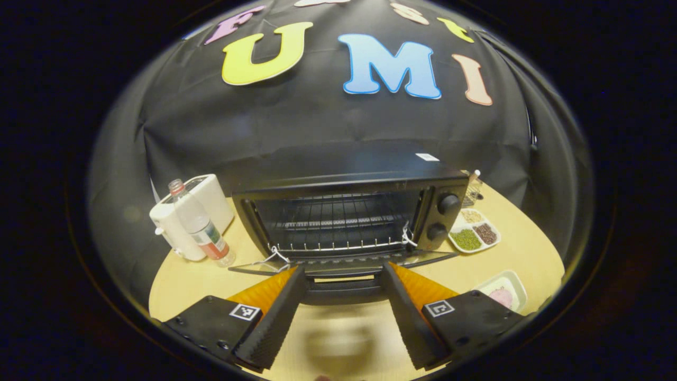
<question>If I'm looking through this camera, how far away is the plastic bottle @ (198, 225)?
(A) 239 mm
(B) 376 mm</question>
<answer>A</answer>
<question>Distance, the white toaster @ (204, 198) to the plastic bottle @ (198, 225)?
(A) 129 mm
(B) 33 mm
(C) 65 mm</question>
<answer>A</answer>
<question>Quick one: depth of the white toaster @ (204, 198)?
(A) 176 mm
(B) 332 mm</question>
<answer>B</answer>
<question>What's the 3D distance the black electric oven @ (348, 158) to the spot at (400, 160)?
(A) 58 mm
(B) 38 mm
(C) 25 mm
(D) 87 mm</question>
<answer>D</answer>
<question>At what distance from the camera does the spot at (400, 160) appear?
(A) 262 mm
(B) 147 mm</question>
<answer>A</answer>
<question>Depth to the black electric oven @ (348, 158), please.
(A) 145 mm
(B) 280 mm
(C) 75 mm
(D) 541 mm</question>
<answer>B</answer>
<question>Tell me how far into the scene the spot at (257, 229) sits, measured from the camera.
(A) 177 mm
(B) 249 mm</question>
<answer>B</answer>
